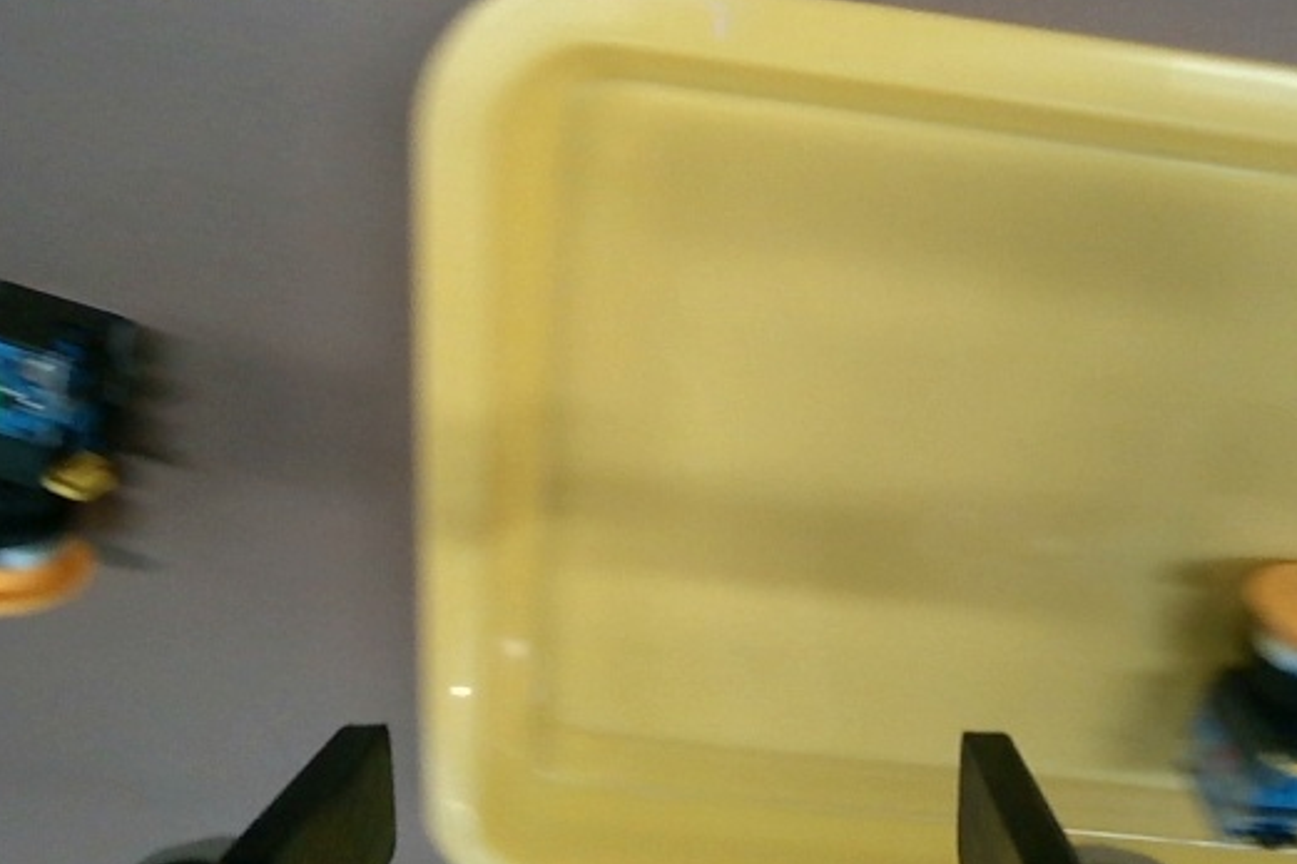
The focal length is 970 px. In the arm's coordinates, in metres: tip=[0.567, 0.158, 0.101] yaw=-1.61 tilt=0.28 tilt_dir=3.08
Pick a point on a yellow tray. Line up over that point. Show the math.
Yellow tray: pixel (484, 424)
Going straight down, the gripper lands at: (708, 474)
Offset right in the picture ≈ -0.052 m
Offset up in the picture ≈ 0.026 m
Picture right, in the arm's axes = (cos(yaw), sin(yaw)) = (cos(-1.61), sin(-1.61)) = (-0.039, -0.999)
Picture up, in the arm's axes = (-sin(yaw), cos(yaw)) = (0.999, -0.039)
Move = offset right × picture right + offset up × picture up = -0.052 × (-0.039, -0.999) + 0.026 × (0.999, -0.039) = (0.028, 0.051) m
New position = tip + move = (0.567, 0.158) + (0.028, 0.051) = (0.595, 0.209) m
Distance to move = √(0.028² + 0.051²) = 0.058 m
Lined up already (within 0.02 m)? 0.058 ≥ 0.02, so no
